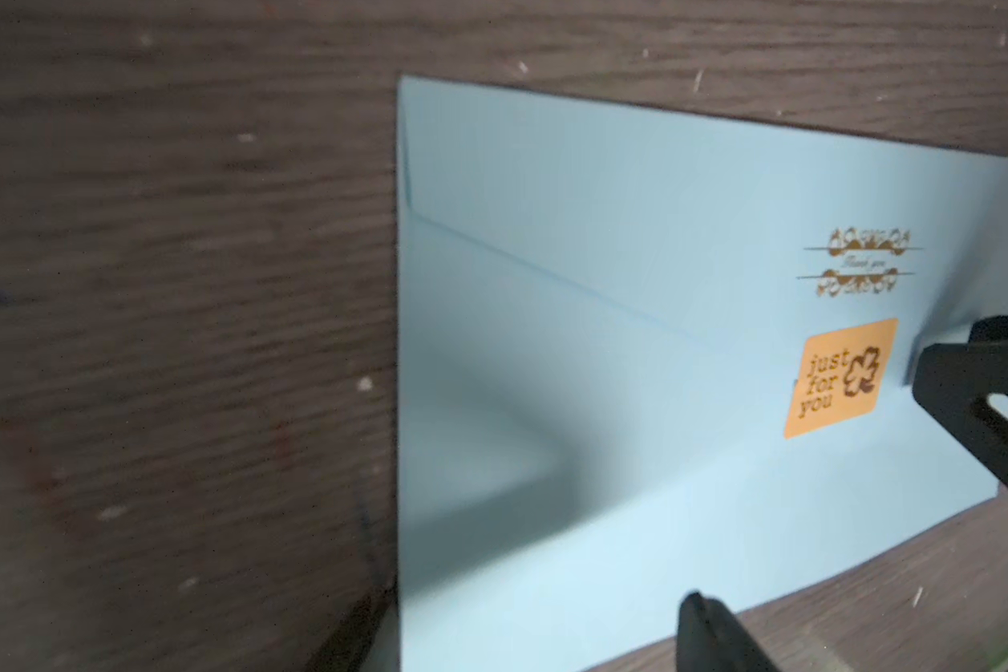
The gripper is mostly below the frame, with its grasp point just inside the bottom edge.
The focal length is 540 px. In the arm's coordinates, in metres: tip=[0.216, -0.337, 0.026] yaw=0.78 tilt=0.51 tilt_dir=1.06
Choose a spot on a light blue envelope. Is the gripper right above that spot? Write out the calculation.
Light blue envelope: pixel (633, 252)
Spot straight below the gripper: (494, 588)
Error right in the picture: about 0.028 m
Error up in the picture: about 0.060 m
Picture right, in the arm's axes = (cos(yaw), sin(yaw)) = (cos(0.78), sin(0.78)) = (0.711, 0.703)
Picture up, in the arm's axes = (-sin(yaw), cos(yaw)) = (-0.703, 0.711)
Move = error right * picture right + error up * picture up = 0.028 * (0.711, 0.703) + 0.060 * (-0.703, 0.711) = (-0.022, 0.062) m
Goal = tip + move = (0.216, -0.337) + (-0.022, 0.062) = (0.194, -0.275) m
Distance to move = sqrt((-0.022)^2 + 0.062^2) = 0.066 m
Lined up (within 0.02 m)? 0.066 >= 0.02, so no
